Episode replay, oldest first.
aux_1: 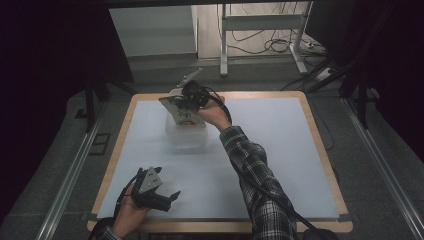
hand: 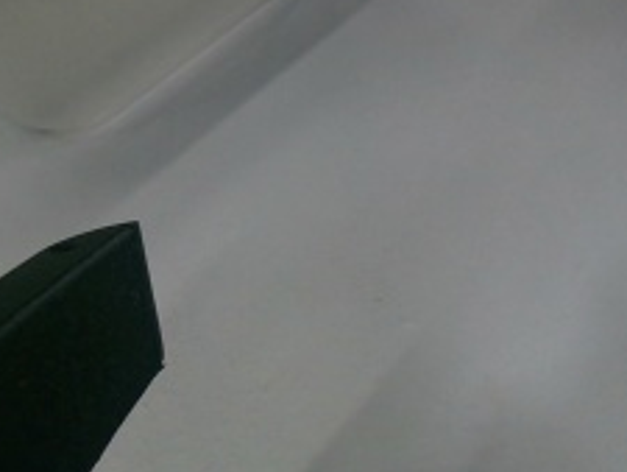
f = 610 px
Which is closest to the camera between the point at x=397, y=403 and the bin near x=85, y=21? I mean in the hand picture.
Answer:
point at x=397, y=403
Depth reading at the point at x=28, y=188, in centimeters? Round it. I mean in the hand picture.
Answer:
21
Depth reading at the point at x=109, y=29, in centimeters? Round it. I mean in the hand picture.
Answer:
20
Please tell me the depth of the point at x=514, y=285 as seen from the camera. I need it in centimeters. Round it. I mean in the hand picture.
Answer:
14
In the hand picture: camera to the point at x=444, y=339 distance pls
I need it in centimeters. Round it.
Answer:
14
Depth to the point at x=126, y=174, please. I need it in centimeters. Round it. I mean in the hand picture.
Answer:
20
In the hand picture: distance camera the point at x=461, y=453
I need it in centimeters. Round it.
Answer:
12
